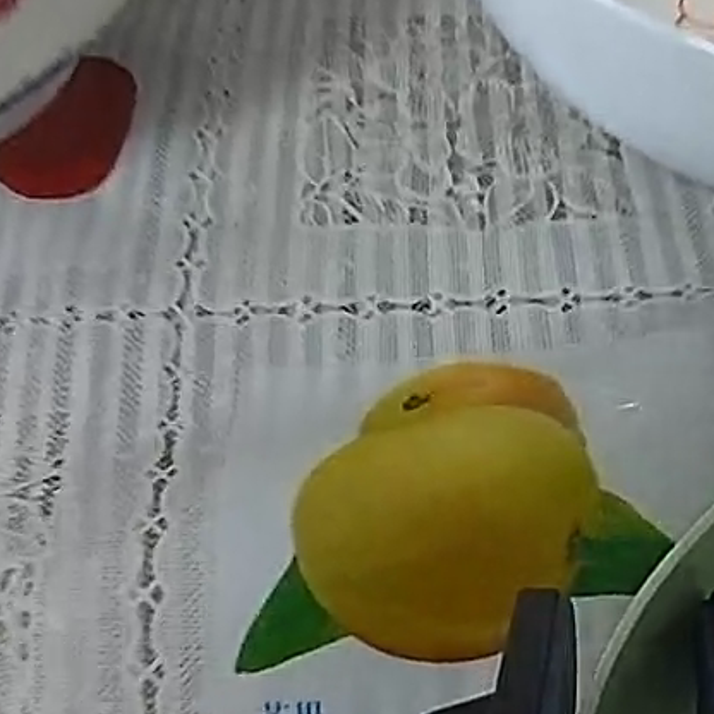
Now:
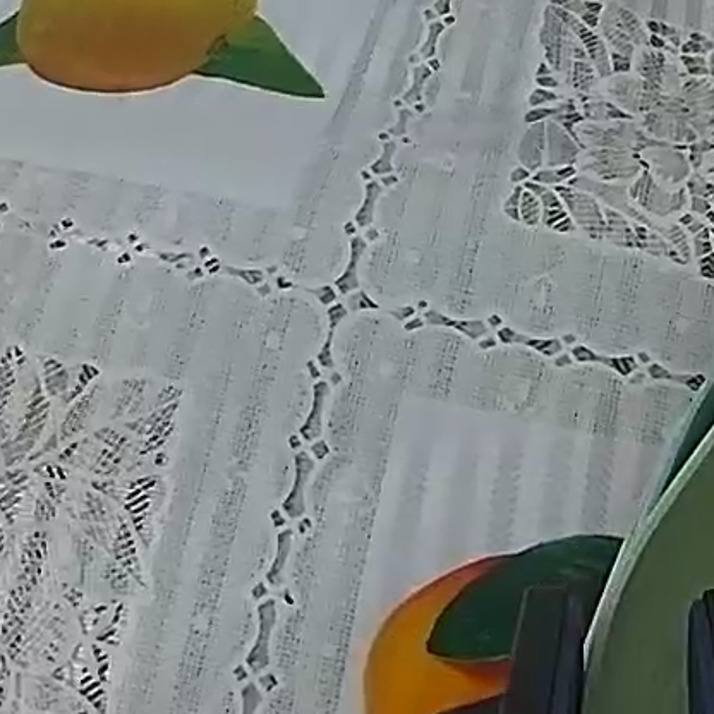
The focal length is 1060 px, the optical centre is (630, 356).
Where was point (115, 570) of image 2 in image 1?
out of view
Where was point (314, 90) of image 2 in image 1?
out of view
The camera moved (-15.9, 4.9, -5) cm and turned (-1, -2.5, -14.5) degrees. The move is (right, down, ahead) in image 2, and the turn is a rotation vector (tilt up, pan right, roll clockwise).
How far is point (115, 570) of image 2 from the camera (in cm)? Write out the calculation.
In image 1: out of view, so can't triangulate
Depth by eye ≈ 15.4 cm
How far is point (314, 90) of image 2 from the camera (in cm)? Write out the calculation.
In image 1: out of view, so can't triangulate
Depth by eye ≈ 20.6 cm
